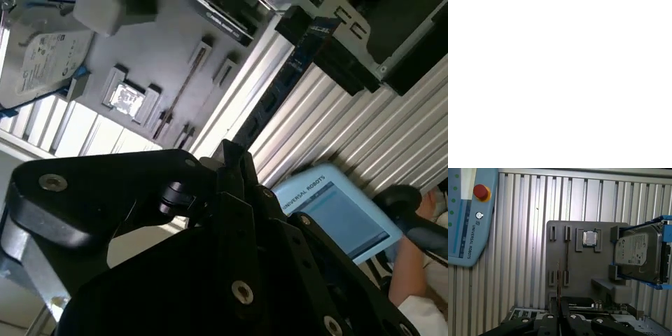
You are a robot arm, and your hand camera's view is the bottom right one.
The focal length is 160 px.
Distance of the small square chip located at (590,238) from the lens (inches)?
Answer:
Looks like 14.7 in.
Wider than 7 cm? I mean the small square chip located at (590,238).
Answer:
Nope
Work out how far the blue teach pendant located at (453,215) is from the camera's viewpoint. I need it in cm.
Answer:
35.4 cm.
